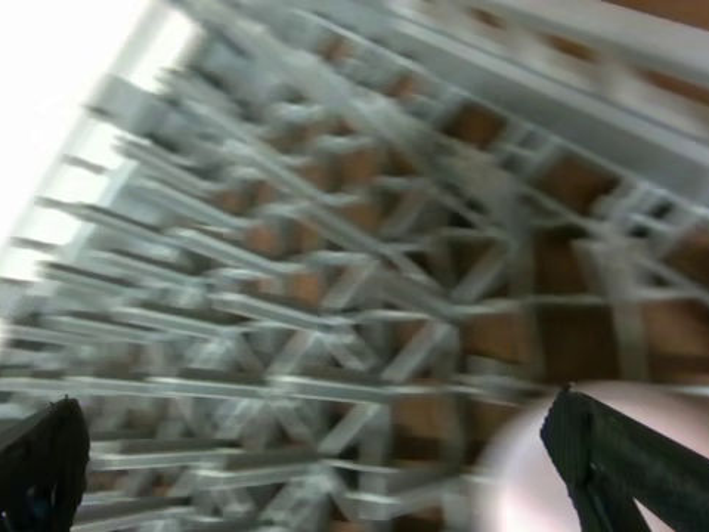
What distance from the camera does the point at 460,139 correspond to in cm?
25.2

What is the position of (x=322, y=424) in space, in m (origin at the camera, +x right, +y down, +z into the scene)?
(-0.017, 0.084, 0.253)

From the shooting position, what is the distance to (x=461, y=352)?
223mm

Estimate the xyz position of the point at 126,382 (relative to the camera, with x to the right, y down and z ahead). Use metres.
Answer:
(-0.171, 0.087, 0.344)

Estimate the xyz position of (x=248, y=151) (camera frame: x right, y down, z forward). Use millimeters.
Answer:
(-75, -81, 335)

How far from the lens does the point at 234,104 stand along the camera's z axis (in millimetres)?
344

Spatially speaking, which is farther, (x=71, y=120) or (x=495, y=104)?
(x=71, y=120)

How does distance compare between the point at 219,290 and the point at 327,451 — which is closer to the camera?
the point at 327,451

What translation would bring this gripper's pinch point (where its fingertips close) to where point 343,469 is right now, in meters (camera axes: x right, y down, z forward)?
(0.003, 0.067, 0.145)

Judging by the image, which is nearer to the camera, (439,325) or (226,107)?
(439,325)

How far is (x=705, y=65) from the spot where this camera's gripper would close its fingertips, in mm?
136

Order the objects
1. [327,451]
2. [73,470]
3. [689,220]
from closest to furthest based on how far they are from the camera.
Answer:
[73,470] < [689,220] < [327,451]

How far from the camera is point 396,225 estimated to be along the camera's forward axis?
0.260m

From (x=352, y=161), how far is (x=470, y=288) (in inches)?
4.25

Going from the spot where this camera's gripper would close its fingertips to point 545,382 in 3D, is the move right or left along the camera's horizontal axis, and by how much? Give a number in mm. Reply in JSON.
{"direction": "right", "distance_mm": 87}

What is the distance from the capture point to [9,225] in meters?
0.337

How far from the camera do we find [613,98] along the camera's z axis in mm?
174

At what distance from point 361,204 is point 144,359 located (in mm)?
200

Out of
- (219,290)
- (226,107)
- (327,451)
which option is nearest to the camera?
(327,451)

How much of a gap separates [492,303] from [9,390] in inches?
16.61

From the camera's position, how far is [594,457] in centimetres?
8.7

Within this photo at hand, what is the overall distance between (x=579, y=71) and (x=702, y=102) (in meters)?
0.042

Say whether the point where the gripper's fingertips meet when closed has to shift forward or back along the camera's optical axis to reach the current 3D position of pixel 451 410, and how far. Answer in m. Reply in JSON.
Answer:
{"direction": "forward", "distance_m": 0.125}

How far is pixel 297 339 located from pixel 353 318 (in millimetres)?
39

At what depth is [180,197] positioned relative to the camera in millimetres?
357

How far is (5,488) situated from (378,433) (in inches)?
7.22

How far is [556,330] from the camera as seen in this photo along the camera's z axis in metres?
0.208
